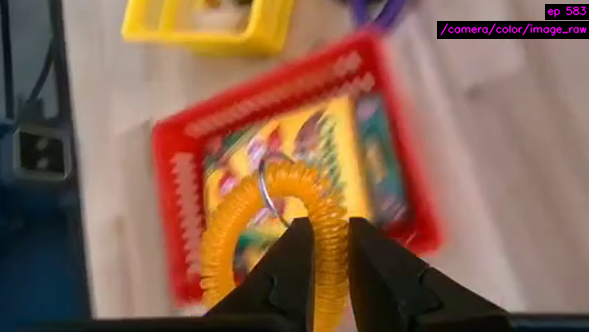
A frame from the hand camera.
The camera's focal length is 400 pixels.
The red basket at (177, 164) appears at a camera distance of 10.1 inches.
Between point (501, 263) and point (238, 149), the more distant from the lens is point (238, 149).
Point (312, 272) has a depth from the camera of 3.1 inches.
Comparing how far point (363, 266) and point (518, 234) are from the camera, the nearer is point (363, 266).
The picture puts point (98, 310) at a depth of 13.1 inches.
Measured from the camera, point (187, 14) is 12.5 inches away.
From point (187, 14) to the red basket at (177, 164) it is 5.4 inches.
